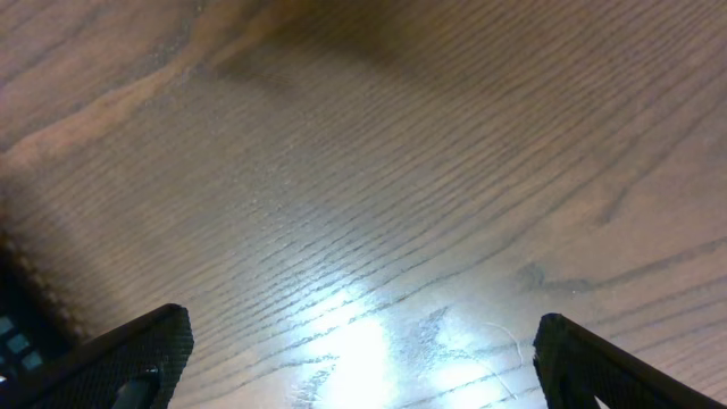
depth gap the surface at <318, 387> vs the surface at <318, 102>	1.4 inches.
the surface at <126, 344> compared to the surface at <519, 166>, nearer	The surface at <126, 344>.
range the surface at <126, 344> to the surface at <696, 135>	10.6 inches.
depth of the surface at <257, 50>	7.5 inches.
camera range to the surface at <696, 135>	7.8 inches.
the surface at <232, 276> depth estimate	8.5 inches.
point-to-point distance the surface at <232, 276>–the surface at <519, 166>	6.9 inches.
